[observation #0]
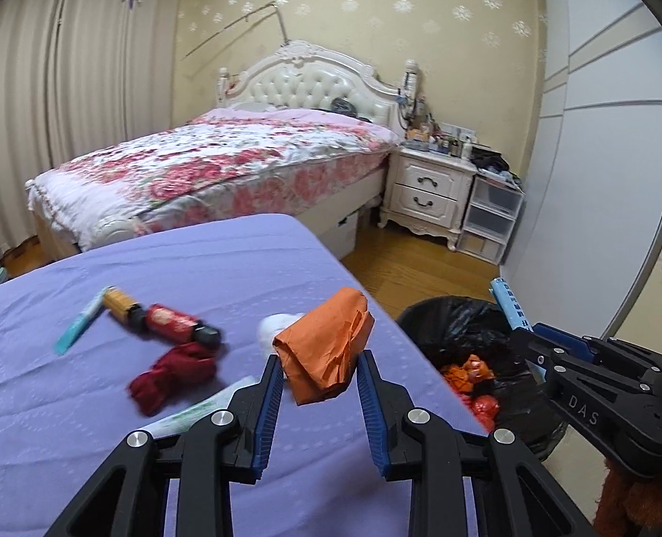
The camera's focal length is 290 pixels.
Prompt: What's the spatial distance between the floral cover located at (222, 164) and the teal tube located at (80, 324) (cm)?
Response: 61.5 cm.

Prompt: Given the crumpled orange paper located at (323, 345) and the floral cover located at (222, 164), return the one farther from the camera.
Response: The floral cover.

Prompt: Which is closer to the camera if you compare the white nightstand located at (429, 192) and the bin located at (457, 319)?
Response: The bin.

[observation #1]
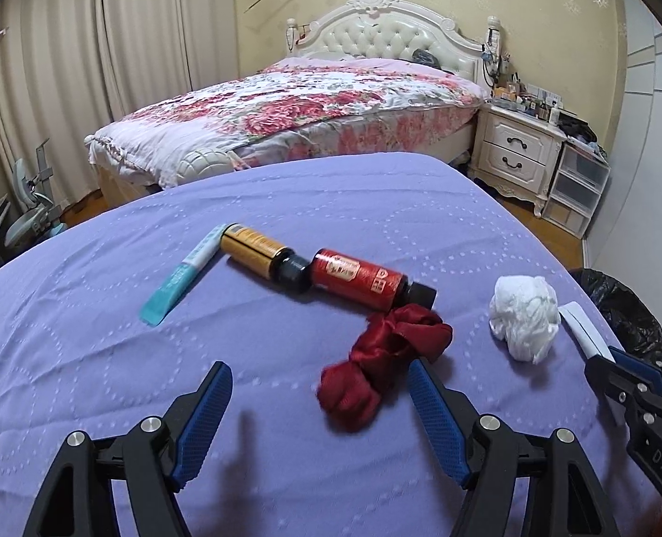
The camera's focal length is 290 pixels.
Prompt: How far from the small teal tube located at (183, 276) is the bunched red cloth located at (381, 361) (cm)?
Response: 14.1 cm.

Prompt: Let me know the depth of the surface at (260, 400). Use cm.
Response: 12.3 cm.

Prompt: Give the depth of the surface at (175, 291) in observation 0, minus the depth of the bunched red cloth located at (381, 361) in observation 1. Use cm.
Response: 14.8 cm.

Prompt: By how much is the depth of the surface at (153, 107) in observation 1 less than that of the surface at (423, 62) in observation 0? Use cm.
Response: 47.0 cm.

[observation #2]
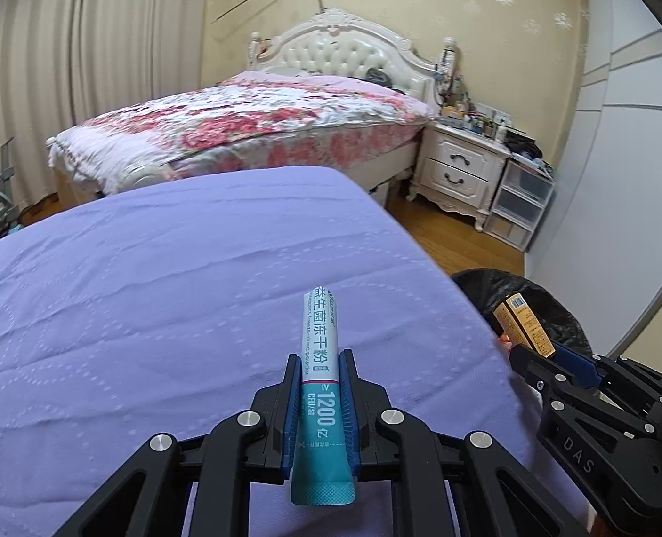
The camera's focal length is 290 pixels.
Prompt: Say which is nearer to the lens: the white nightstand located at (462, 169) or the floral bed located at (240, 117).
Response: The floral bed.

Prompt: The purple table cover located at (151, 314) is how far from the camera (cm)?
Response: 17.2 cm.

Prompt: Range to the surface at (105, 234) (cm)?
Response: 24.1 cm.

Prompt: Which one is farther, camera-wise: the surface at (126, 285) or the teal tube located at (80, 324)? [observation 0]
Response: The surface at (126, 285).

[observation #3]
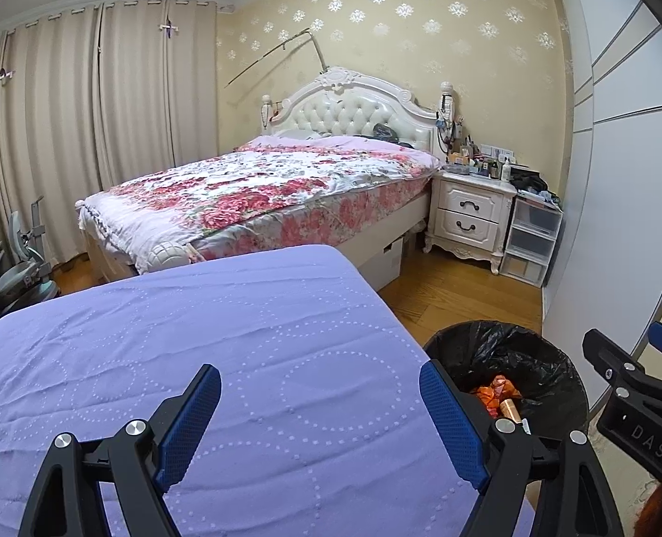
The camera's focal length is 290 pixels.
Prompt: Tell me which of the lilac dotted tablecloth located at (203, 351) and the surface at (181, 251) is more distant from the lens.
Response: The surface at (181, 251).

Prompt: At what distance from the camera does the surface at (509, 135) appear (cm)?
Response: 159.3 cm.

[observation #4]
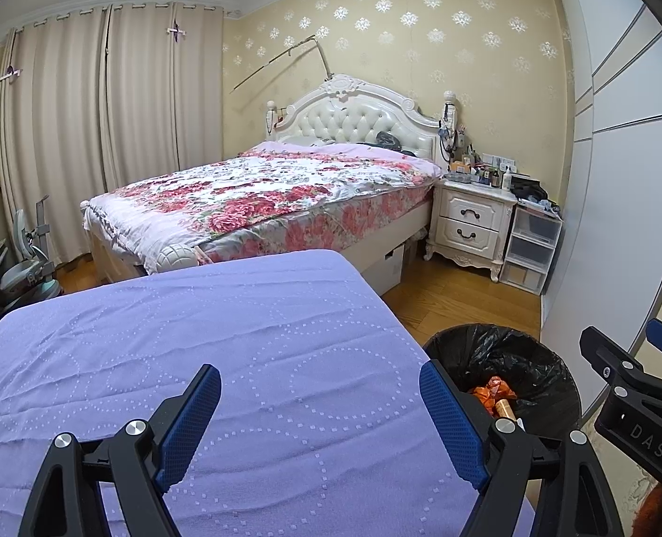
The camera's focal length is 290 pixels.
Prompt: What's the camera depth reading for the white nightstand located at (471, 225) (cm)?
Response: 163.7 cm.

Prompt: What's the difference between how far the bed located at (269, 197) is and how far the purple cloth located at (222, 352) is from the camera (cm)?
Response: 57.0 cm.

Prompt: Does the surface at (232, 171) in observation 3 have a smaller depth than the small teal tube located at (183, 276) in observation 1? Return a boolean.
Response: False

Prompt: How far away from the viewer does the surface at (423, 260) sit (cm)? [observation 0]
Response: 162.0 cm.

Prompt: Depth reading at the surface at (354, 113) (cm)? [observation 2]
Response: 96.6 cm.

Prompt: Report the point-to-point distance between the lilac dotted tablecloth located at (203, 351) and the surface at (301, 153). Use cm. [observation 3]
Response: 178.8 cm.

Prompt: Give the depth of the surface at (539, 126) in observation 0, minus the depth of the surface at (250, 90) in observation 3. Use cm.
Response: -142.1 cm.

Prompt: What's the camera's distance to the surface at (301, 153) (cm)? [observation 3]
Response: 183.4 cm.

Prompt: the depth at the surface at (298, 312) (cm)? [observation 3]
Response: 32.7 cm.

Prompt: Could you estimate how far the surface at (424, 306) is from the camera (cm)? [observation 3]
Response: 138.0 cm.

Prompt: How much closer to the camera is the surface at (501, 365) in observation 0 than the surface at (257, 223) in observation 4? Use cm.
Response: 36.2 cm.

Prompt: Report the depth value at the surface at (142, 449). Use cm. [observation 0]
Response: 5.2 cm.

